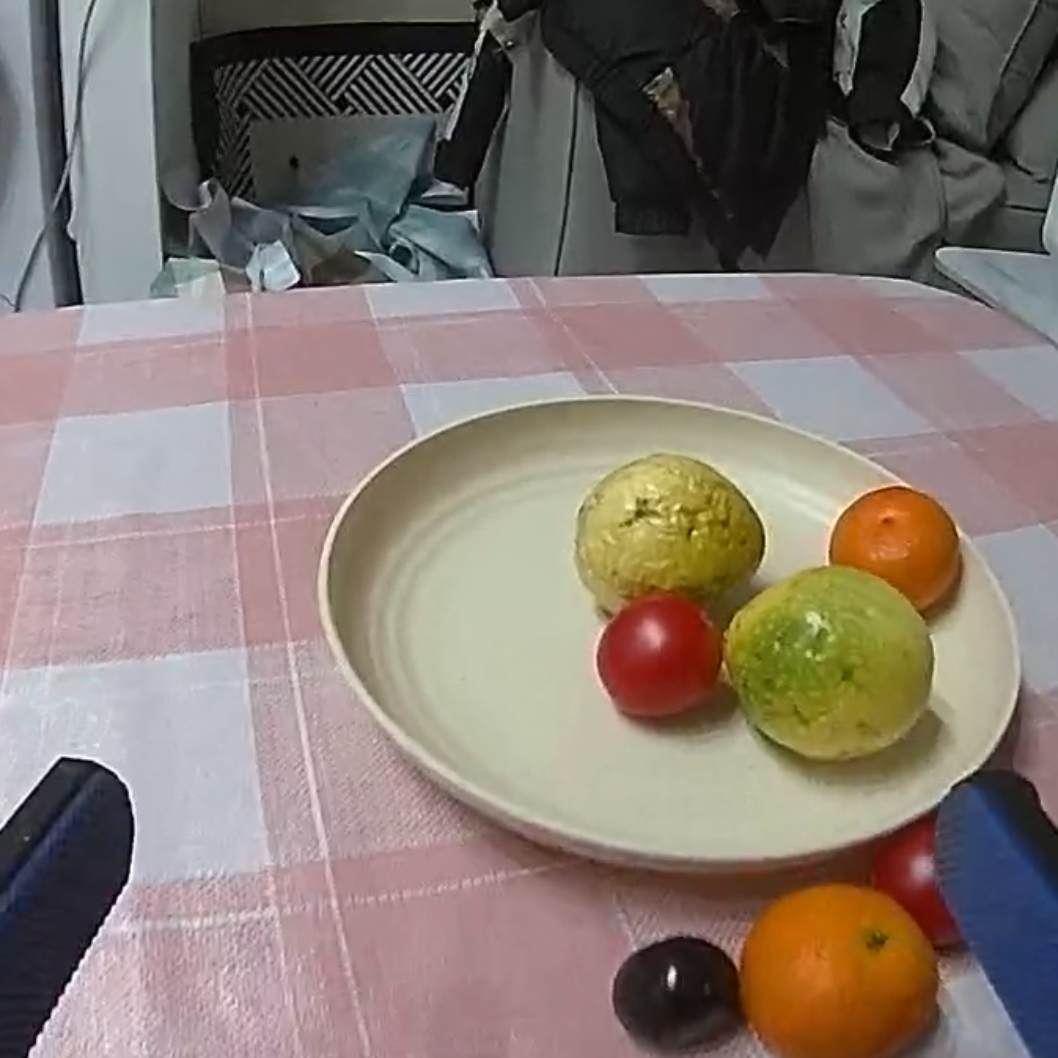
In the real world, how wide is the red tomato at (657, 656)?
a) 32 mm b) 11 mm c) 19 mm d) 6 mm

a

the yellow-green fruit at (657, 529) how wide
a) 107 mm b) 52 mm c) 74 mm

b

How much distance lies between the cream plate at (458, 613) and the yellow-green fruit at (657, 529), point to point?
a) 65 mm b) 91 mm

a

